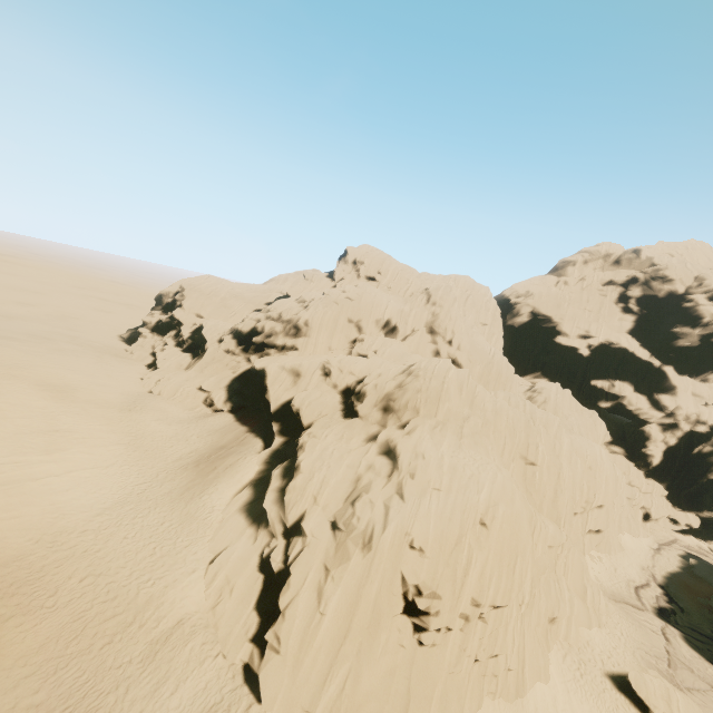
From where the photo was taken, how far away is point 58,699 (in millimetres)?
13258

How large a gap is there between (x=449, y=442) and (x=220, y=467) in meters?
17.4

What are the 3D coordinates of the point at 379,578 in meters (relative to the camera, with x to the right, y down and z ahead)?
(1.10, 10.74, 17.23)

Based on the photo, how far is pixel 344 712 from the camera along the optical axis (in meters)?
14.5

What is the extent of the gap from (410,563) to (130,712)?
1232cm

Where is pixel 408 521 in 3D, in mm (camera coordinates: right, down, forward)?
(2670, 8527, 18375)

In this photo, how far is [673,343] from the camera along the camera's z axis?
5109 centimetres

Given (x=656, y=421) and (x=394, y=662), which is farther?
(x=656, y=421)

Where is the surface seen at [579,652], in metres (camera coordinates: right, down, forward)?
(15.28, 20.24, 24.39)

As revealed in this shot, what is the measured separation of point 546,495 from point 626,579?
14088mm

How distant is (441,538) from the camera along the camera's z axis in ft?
60.0

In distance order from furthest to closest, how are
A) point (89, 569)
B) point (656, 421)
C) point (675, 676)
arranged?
point (656, 421)
point (675, 676)
point (89, 569)

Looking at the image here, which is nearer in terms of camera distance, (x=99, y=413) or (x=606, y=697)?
(x=606, y=697)

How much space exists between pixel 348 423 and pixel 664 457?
47273 mm

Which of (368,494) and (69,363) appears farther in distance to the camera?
(69,363)

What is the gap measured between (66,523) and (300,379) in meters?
20.5

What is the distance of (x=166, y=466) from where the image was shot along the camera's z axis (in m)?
28.2

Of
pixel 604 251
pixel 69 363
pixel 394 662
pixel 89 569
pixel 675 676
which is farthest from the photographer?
pixel 604 251

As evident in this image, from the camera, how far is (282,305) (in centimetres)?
4812

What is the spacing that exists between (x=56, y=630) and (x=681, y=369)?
70006 mm

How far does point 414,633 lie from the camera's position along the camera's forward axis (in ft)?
55.8

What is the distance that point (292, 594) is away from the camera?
16641mm

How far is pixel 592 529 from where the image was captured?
3666 centimetres
